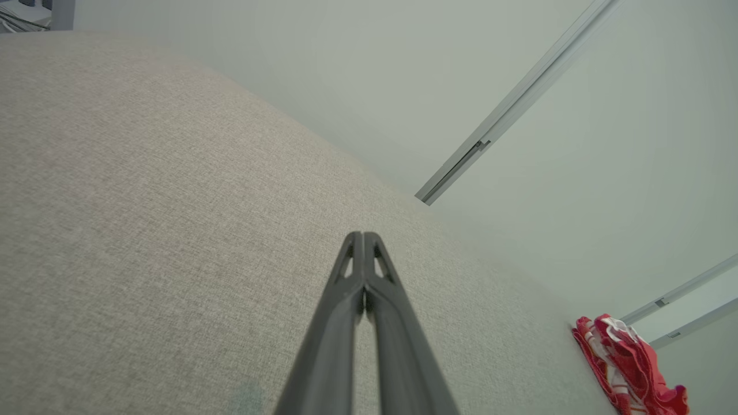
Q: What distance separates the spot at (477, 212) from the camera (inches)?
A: 35.6 in
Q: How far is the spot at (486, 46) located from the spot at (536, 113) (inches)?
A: 8.7 in
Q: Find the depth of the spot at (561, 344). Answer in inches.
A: 16.8 in
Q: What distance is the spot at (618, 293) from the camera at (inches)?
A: 41.5 in
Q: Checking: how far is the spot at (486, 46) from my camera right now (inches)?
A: 25.3 in
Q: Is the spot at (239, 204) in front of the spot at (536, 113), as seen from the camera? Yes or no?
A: yes
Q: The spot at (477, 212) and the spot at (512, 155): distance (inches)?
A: 8.0 in
